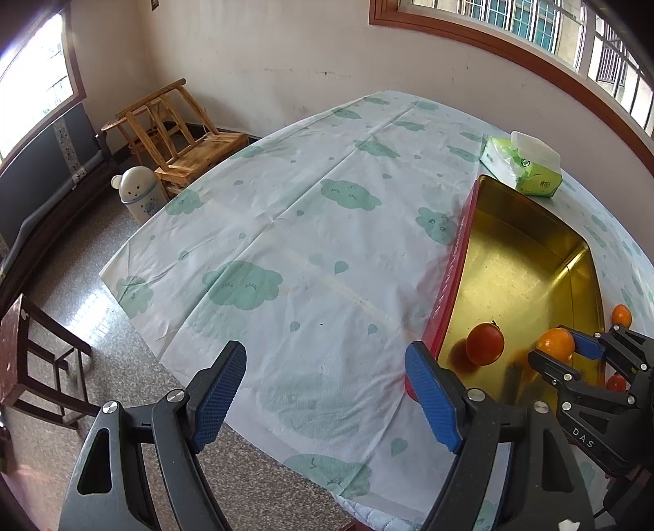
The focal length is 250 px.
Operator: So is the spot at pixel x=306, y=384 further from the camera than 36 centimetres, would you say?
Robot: no
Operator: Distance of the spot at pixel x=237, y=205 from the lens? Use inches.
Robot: 10.1
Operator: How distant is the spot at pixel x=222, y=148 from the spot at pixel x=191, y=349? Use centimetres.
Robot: 107.1
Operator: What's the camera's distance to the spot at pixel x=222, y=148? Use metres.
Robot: 0.956
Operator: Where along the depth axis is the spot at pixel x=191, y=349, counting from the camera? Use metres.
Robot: 0.171
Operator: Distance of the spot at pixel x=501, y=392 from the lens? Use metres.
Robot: 0.147
